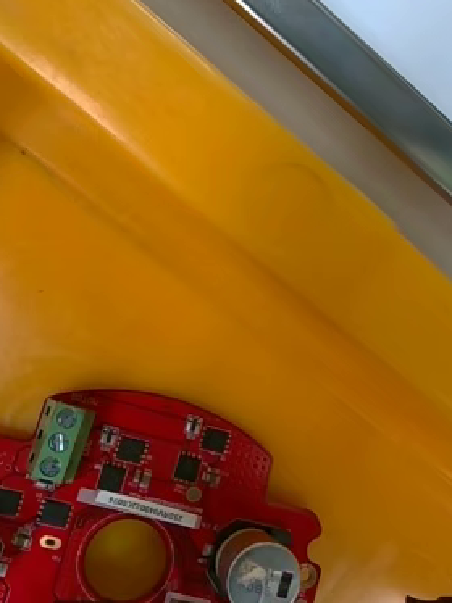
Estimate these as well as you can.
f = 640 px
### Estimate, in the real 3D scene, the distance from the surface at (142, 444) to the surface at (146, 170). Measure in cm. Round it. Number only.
8

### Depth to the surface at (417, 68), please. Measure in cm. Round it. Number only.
16

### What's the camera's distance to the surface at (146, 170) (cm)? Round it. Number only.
8

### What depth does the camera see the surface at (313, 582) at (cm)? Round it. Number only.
15

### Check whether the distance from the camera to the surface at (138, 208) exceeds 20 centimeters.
No

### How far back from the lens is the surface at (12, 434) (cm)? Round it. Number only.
14

